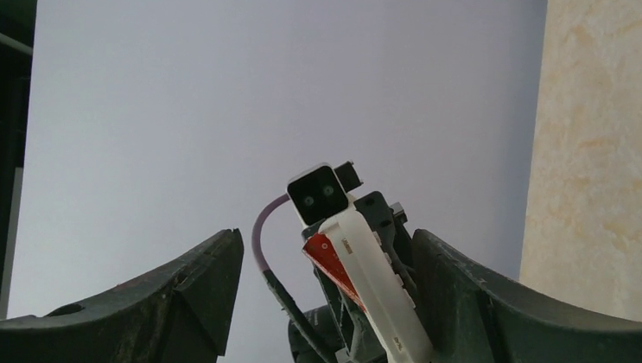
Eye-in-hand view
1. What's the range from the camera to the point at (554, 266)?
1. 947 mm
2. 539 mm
2
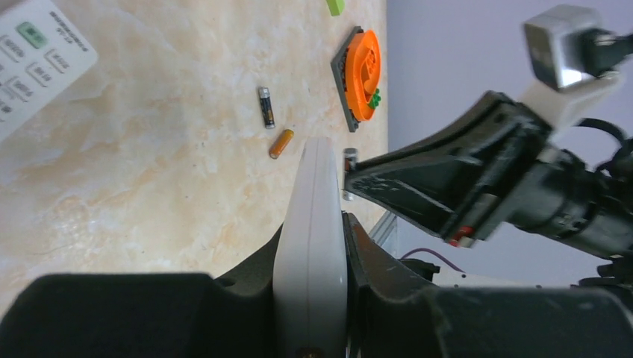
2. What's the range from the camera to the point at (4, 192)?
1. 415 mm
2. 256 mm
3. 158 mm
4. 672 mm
3
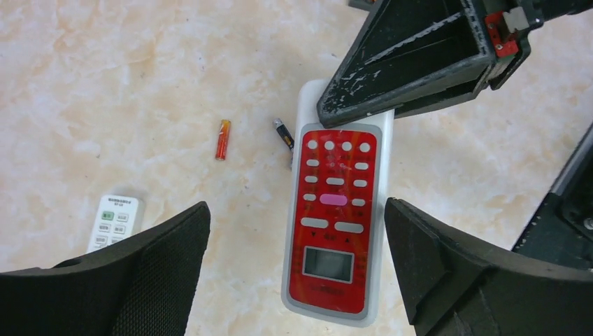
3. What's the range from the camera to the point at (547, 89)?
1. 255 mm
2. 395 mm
2
